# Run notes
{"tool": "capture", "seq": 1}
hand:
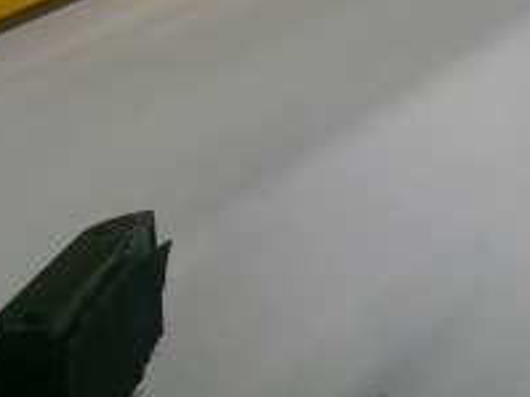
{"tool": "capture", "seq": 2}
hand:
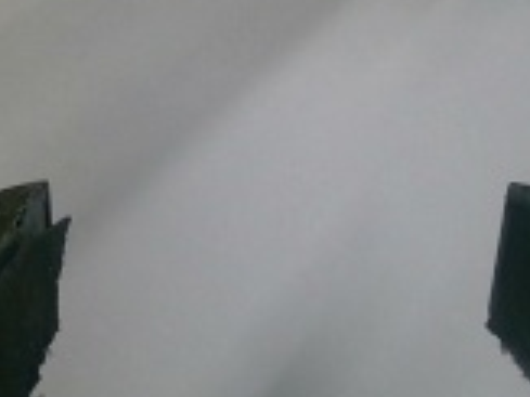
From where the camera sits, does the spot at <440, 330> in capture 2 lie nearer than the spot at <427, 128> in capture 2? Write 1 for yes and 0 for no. 1
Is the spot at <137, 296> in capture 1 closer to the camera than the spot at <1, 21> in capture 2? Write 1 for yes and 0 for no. 1
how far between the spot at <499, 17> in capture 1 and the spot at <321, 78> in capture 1 Roughly 8.5 centimeters
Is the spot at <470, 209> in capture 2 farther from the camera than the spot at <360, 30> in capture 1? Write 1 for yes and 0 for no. 0
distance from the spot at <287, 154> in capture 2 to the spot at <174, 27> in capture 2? Roughly 6.2 centimeters
